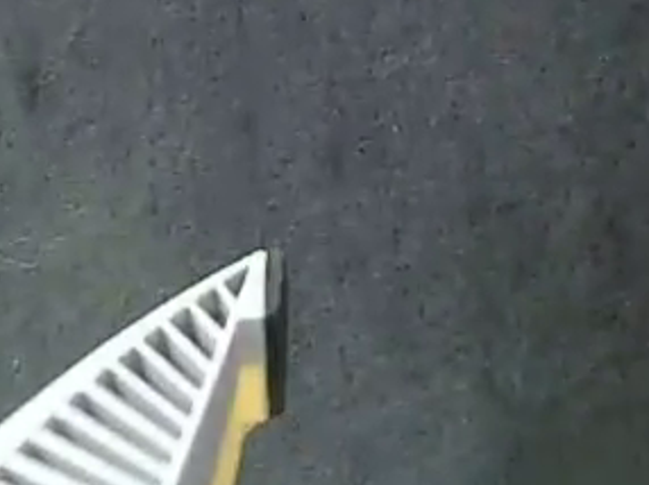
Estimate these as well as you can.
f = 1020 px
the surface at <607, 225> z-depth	15.9 centimetres
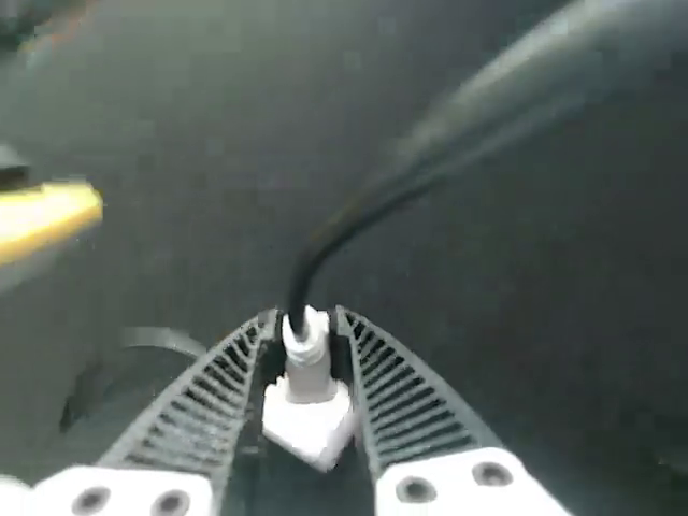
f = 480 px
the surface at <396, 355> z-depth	10.9 centimetres
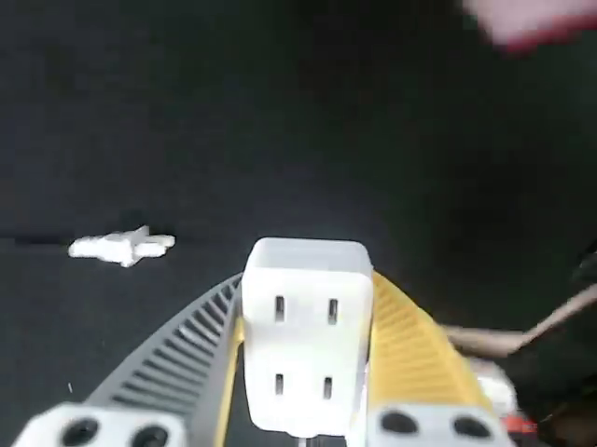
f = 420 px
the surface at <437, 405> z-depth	7.9 centimetres
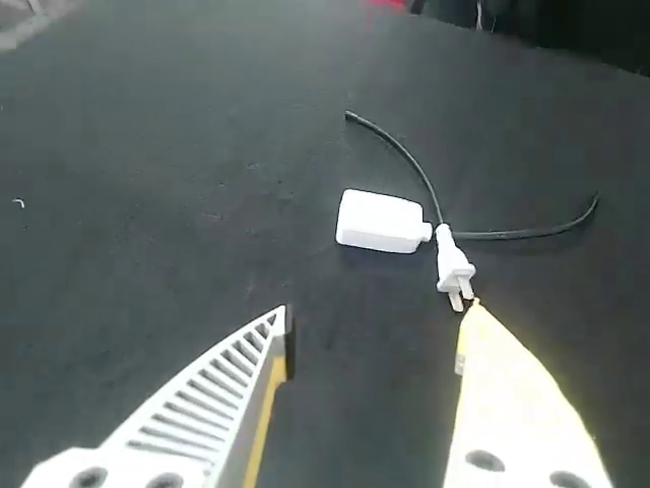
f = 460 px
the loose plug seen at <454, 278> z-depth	25.5 centimetres
